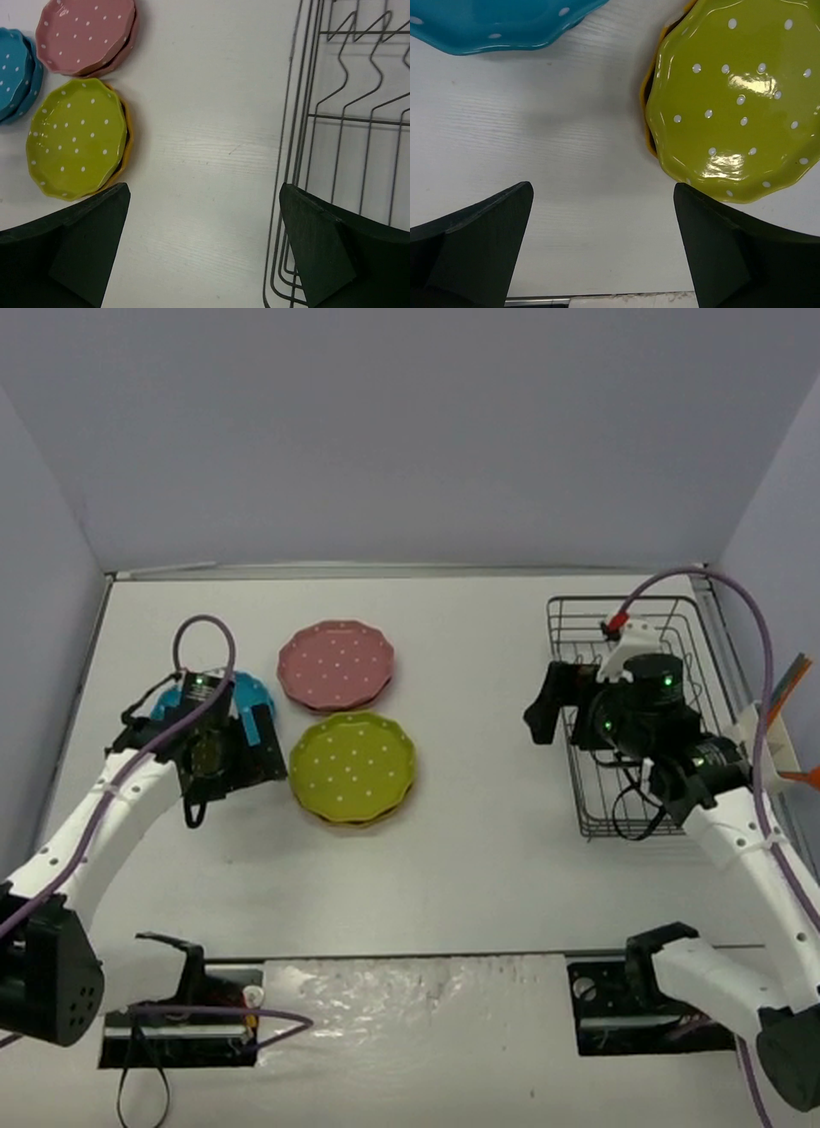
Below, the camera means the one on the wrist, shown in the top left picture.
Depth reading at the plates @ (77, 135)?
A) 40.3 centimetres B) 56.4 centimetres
A) 40.3 centimetres

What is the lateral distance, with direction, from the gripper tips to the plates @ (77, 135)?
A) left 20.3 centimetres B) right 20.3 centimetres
A) left 20.3 centimetres

